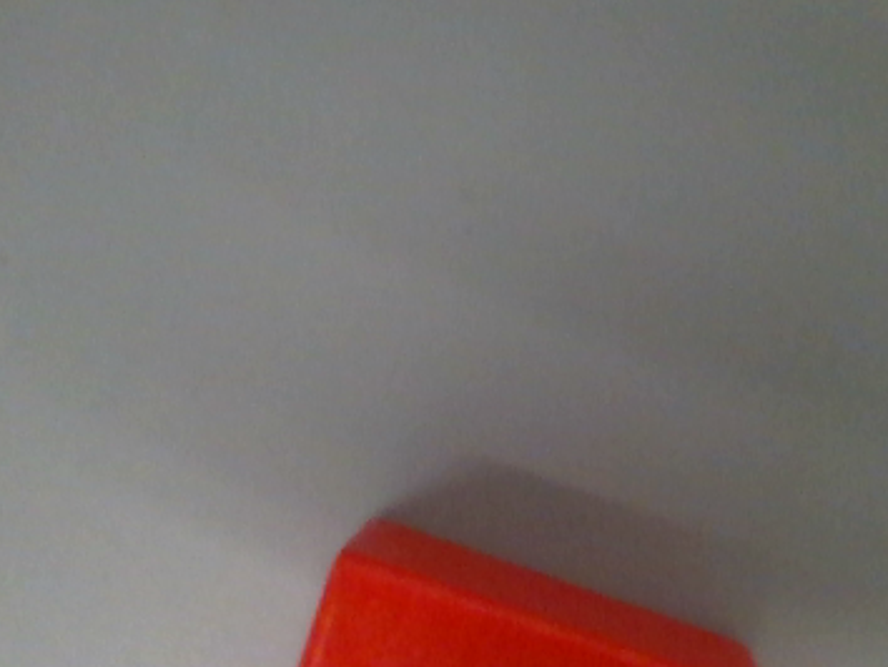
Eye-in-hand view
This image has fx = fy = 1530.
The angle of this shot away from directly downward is 5 degrees.
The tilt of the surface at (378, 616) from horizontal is 3 degrees.
